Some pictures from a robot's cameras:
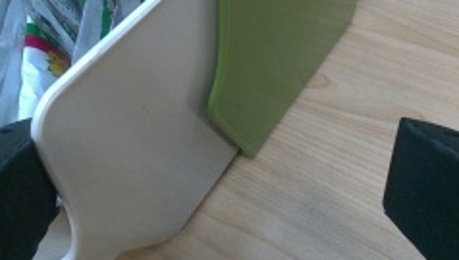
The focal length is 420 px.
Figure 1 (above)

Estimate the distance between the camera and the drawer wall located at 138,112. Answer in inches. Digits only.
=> 3.8
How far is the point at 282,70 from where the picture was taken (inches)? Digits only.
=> 7.2
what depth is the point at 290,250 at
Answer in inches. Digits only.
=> 7.0
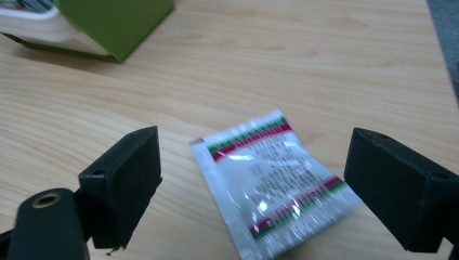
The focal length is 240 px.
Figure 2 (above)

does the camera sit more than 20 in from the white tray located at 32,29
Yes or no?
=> no
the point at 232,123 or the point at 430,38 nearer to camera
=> point at 232,123
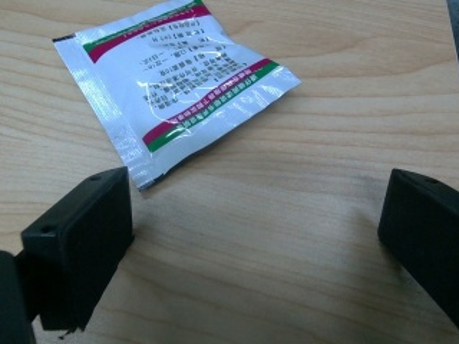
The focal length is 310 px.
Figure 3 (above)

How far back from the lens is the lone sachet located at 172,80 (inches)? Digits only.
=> 4.8
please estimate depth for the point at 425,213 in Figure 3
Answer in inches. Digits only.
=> 2.9
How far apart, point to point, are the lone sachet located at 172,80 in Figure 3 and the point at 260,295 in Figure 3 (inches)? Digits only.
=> 3.3
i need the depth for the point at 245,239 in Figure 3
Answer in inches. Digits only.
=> 4.0
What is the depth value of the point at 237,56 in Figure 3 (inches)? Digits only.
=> 5.0
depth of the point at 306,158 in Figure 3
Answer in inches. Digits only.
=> 4.5
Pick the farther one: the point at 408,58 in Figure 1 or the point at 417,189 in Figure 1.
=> point at 408,58 in Figure 1
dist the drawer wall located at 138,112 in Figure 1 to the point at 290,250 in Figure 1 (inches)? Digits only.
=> 4.3
